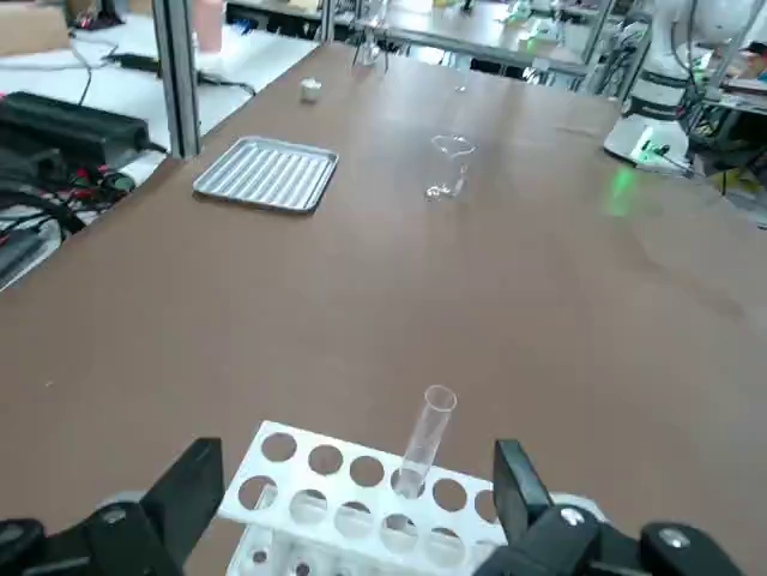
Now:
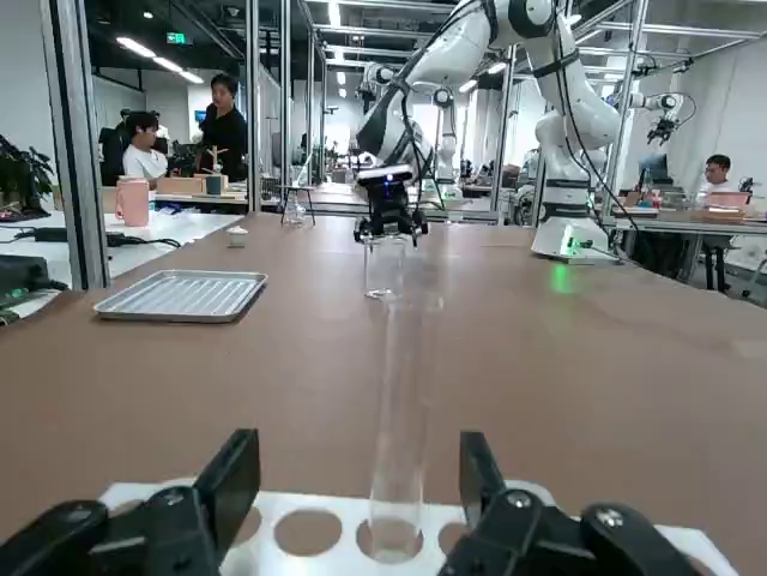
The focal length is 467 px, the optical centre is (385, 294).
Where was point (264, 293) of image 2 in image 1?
[335, 177]
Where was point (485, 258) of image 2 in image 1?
[553, 150]
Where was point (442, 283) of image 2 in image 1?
[502, 184]
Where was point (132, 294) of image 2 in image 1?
[221, 167]
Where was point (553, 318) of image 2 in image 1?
[592, 248]
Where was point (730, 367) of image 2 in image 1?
[728, 333]
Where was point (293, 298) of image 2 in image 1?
[360, 187]
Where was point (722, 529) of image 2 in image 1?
[635, 475]
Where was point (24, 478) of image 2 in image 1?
[178, 354]
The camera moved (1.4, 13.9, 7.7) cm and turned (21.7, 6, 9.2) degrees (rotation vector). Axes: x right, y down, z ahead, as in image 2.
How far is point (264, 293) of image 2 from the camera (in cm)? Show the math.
Same point in image 1: (335, 177)
Lens distortion: small
With the camera's turn undone = (335, 177) rotated by (-21.7, -6, -9.2) degrees = (282, 369)
Parallax in y = 369 - 293 = 76 px
Pixels from centre = 369 - 294 = 75 px
Depth = (focal length × move down - pixels from centre × move ahead) / parallax = (467 × 13.9 - 75 × 7.7) / 76 = (6491.3 - 577.5) / 76 = 5913.8 / 76 = 77.8 cm
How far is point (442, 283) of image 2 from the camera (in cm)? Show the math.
Same point in image 1: (502, 184)
Lens distortion: small
With the camera's turn undone = (502, 184) rotated by (-21.7, -6, -9.2) degrees = (445, 350)
Parallax in y = 350 - 283 = 67 px
Pixels from centre = 350 - 294 = 56 px
Depth = (focal length × move down - pixels from centre × move ahead) / parallax = (467 × 13.9 - 56 × 7.7) / 67 = (6491.3 - 431.2) / 67 = 6060.1 / 67 = 90.4 cm
